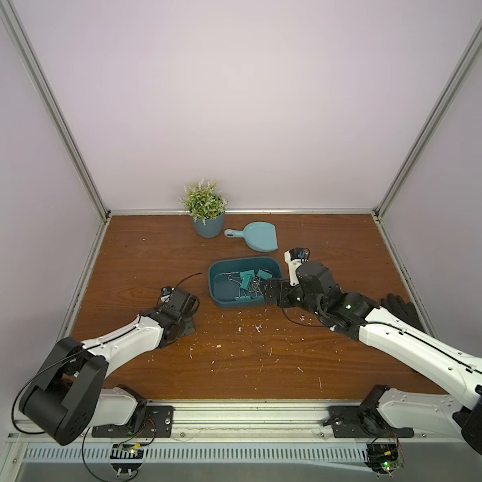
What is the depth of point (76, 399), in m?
0.425
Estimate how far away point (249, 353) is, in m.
0.861
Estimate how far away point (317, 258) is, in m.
1.092
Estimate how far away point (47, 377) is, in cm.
44.0
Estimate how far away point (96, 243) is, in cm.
120.3
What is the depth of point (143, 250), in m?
1.122
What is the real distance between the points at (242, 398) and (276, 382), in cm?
10.4
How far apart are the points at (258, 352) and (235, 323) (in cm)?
11.2
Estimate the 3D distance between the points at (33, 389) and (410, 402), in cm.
67.3
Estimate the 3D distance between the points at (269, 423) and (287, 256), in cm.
44.0
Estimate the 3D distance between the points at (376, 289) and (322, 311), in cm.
53.4
